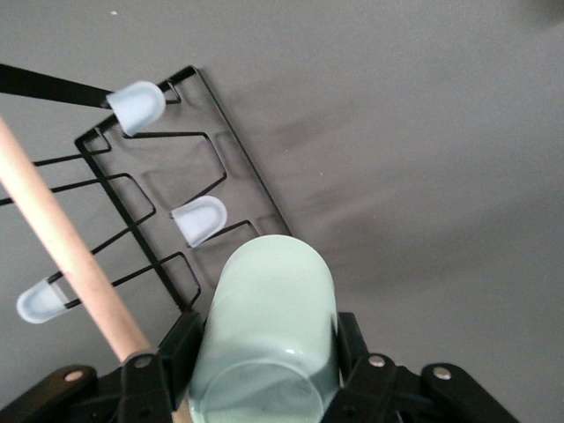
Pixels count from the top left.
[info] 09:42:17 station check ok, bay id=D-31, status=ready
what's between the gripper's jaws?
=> a pale green cup
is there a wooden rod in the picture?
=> yes, there's a light wooden rod on the left side.
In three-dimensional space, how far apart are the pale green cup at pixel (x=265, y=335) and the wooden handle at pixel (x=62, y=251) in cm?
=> 10.0
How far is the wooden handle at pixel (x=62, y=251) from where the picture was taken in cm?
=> 15.2
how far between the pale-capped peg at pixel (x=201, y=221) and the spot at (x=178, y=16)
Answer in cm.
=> 21.9
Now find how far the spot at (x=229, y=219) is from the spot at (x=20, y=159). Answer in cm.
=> 19.2
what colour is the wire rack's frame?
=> the wire rack's frame is black.
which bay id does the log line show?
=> the bay id in the log is D-31.
